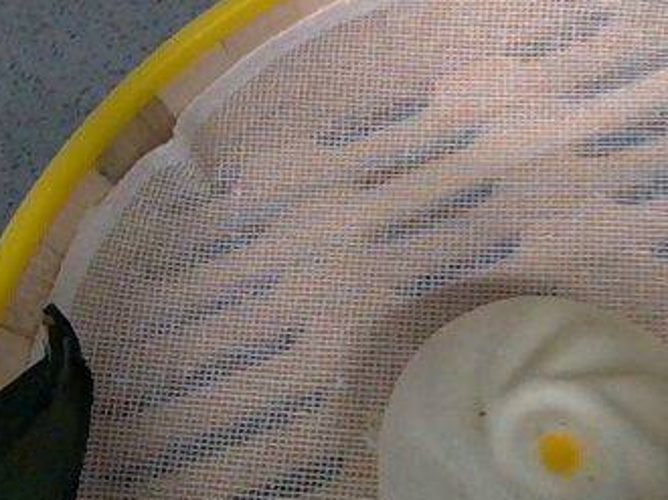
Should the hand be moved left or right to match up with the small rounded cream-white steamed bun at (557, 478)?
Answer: Right
